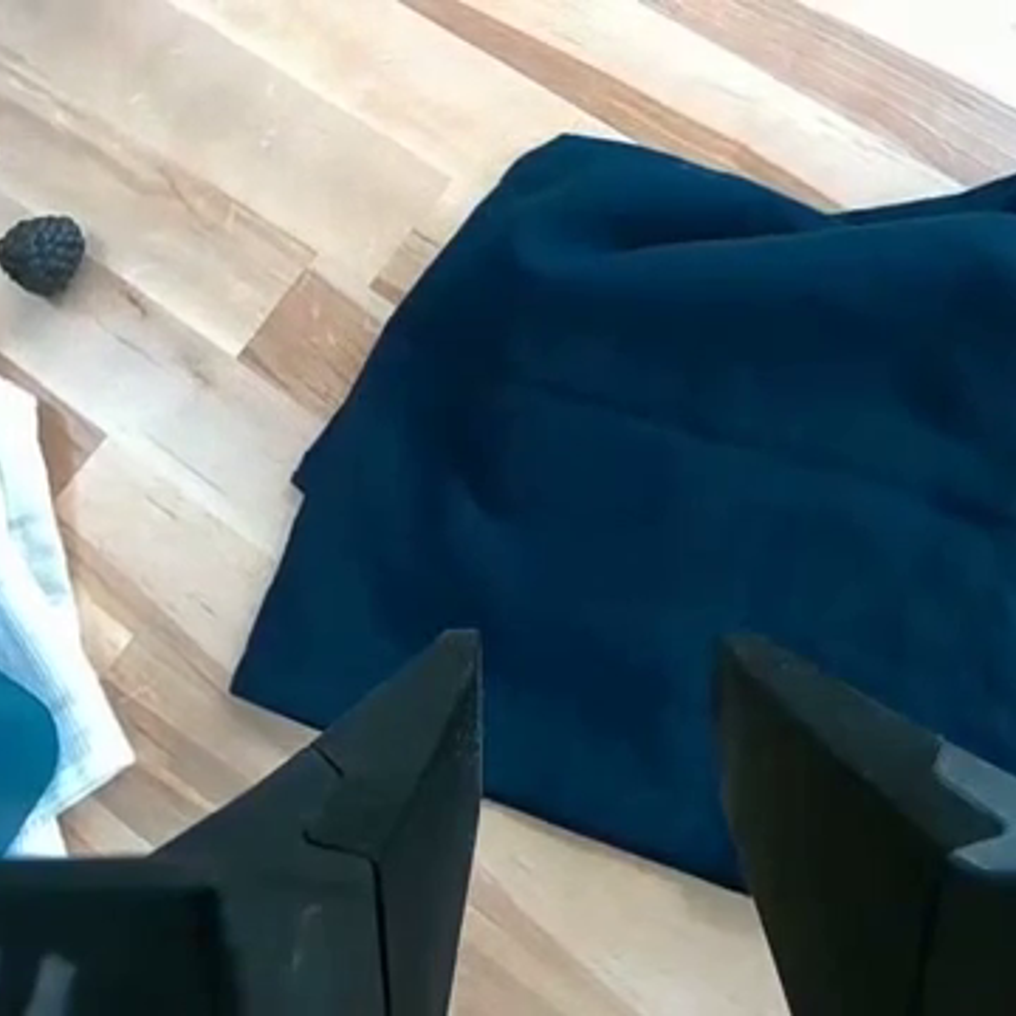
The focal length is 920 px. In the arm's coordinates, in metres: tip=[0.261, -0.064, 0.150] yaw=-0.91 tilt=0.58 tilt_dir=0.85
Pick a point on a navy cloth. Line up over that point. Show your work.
Navy cloth: at (732, 410)
Spot straight below the gripper: (627, 692)
Error right in the picture ≈ 0.032 m
Error up in the picture ≈ 0.078 m
Picture right, in the arm's axes = (cos(yaw), sin(yaw)) = (cos(-0.91), sin(-0.91)) = (0.614, -0.790)
Picture up, in the arm's axes = (-sin(yaw), cos(yaw)) = (0.790, 0.614)
Move = error right × picture right + error up × picture up = 0.032 × (0.614, -0.790) + 0.078 × (0.790, 0.614) = (0.081, 0.023) m
Target = tip + move = (0.261, -0.064) + (0.081, 0.023) = (0.342, -0.041) m
Distance to move = √(0.081² + 0.023²) = 0.084 m
Lined up before moving (within 0.02 m)? 0.084 ≥ 0.02, so no
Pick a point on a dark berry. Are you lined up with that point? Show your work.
Dark berry: at (40, 249)
Spot straight below the gripper: (627, 692)
Error right in the picture ≈ -0.183 m
Error up in the picture ≈ 0.139 m
Picture right, in the arm's axes = (cos(yaw), sin(yaw)) = (cos(-0.91), sin(-0.91)) = (0.614, -0.790)
Picture up, in the arm's axes = (-sin(yaw), cos(yaw)) = (0.790, 0.614)
Move = error right × picture right + error up × picture up = -0.183 × (0.614, -0.790) + 0.139 × (0.790, 0.614) = (-0.003, 0.230) m
Target = tip + move = (0.261, -0.064) + (-0.003, 0.230) = (0.258, 0.166) m
Distance to move = √((-0.003)² + 0.230²) = 0.230 m
Lined up (within 0.02 m)? 0.230 ≥ 0.02, so no
